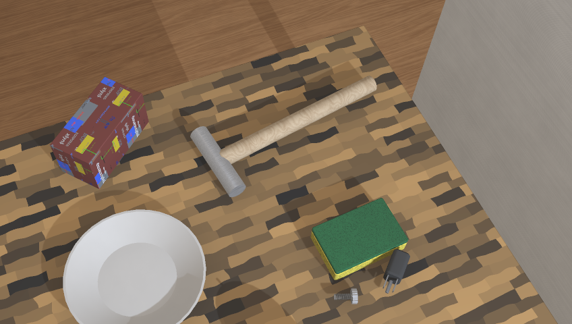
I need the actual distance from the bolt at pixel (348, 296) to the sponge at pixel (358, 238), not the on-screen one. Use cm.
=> approx 7.6 centimeters
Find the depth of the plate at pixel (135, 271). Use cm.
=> It's about 87.2 centimeters away.
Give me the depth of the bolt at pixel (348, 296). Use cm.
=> Close to 85.9 centimeters.
